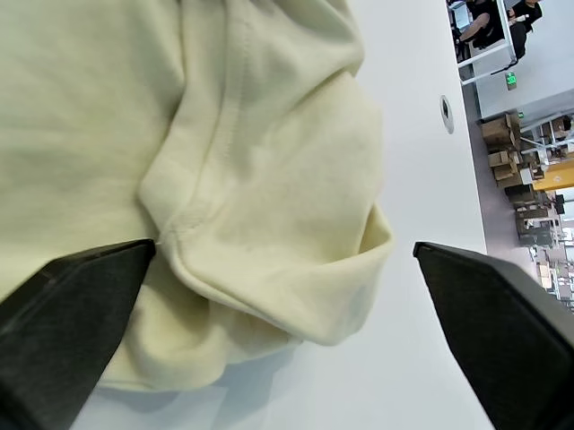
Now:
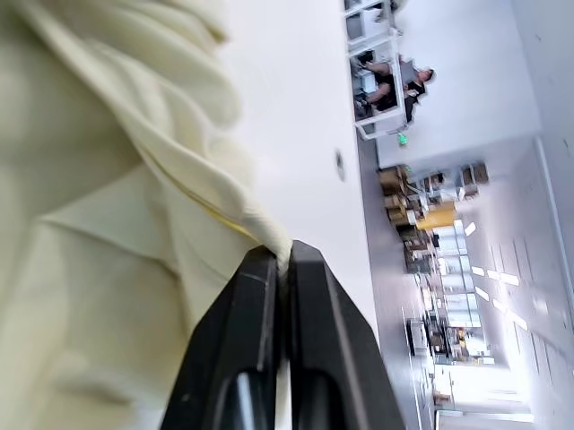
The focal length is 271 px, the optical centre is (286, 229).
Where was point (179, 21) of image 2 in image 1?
out of view
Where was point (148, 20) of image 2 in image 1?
out of view
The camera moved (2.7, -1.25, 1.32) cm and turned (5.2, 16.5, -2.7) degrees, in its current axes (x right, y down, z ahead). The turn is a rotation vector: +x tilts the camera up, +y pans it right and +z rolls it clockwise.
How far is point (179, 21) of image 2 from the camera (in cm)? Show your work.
Same point in image 1: out of view, so can't triangulate
Depth ≈ 12.9 cm
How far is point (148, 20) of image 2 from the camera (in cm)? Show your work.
Same point in image 1: out of view, so can't triangulate
Depth ≈ 11.9 cm
